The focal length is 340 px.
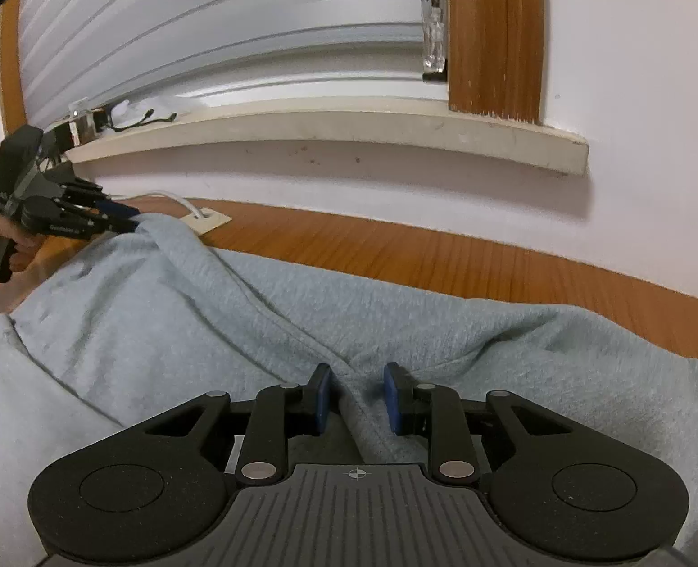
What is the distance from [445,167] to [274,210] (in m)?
0.19

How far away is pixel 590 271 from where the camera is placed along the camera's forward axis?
24.7cm

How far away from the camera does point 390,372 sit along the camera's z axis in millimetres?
123

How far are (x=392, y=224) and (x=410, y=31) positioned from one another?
0.21 meters

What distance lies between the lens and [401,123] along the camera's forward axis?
0.23 meters

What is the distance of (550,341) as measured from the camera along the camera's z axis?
0.14 m

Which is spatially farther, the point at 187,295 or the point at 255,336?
the point at 187,295

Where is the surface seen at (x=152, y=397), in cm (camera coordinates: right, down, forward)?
(-10.7, 6.1, 15.4)

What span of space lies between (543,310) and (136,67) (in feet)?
2.18

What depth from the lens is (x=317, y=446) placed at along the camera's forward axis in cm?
12.2

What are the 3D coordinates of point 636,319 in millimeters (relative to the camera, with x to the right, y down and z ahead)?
(226, 27, 195)

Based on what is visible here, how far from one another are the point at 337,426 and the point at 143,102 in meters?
0.56

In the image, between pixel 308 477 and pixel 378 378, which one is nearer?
pixel 308 477

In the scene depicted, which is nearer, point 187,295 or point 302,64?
point 187,295

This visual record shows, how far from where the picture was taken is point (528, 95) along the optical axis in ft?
0.65

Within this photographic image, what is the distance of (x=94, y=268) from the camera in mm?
266

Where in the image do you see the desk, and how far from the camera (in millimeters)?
[441,257], 270 millimeters

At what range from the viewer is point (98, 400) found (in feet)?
0.50
